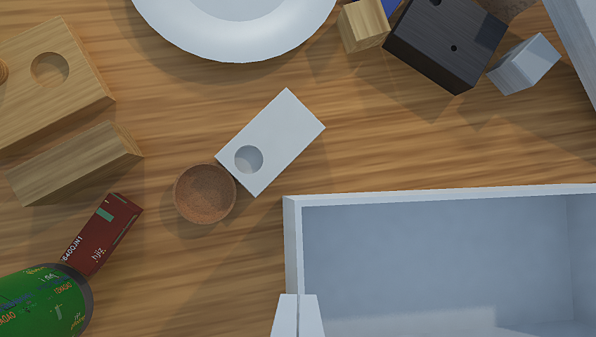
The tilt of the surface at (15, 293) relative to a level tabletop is 90°.
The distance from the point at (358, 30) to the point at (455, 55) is 9 cm.
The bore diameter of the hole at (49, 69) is 3 cm.
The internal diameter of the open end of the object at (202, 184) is 5 cm.
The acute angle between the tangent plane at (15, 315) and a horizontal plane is 90°.
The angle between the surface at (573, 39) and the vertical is 0°.
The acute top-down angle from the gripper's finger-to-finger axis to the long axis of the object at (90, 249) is 56°.
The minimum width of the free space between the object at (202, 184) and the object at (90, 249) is 3 cm.
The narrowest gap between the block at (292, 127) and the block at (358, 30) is 7 cm.
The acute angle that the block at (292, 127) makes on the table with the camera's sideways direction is 45°.
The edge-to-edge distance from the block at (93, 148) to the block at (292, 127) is 6 cm.
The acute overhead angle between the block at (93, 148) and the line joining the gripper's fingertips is 31°.
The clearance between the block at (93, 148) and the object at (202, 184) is 3 cm.
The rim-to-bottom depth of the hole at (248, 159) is 1 cm.
